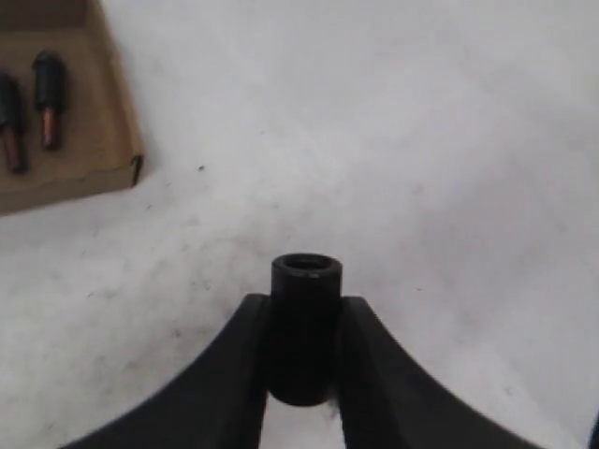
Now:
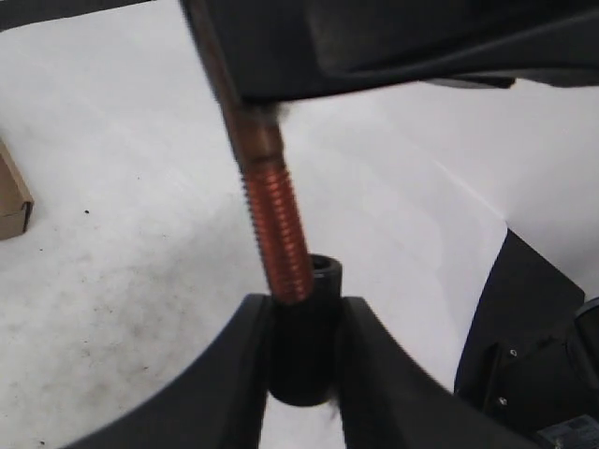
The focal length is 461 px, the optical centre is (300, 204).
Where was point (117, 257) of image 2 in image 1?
[224, 226]
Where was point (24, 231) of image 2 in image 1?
[135, 184]
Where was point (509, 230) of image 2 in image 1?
out of view
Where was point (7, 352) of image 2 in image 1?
[100, 316]
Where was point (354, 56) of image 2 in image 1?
moved
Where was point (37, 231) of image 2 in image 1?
[148, 185]
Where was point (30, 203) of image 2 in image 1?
[141, 157]
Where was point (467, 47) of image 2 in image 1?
moved
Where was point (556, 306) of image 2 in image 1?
out of view
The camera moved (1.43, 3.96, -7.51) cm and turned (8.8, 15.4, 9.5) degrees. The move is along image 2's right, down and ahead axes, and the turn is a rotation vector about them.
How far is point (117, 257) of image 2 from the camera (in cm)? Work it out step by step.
Match in image 1: (224, 226)
Lens distortion: small
Corrected for the turn = (224, 226) rotated by (-8.8, -15.4, -9.5) degrees = (96, 328)
Shift in y = 328 - 257 = 71 px
Pixels from centre = 328 - 204 = 124 px
Depth = (focal length * move down - pixels from centre * move ahead) / shift = (461 * 3.96 - 124 * (-7.51)) / 71 = (1825.56 - (-931.24)) / 71 = 2756.8 / 71 = 38.8 cm
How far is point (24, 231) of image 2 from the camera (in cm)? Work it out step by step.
Match in image 1: (135, 184)
Lens distortion: small
Corrected for the turn = (135, 184) rotated by (-8.8, -15.4, -9.5) degrees = (-21, 301)
Shift in y = 301 - 231 = 70 px
Pixels from centre = 301 - 204 = 97 px
Depth = (focal length * move down - pixels from centre * move ahead) / shift = (461 * 3.96 - 97 * (-7.51)) / 70 = (1825.56 - (-728.47)) / 70 = 2554.03 / 70 = 36.5 cm
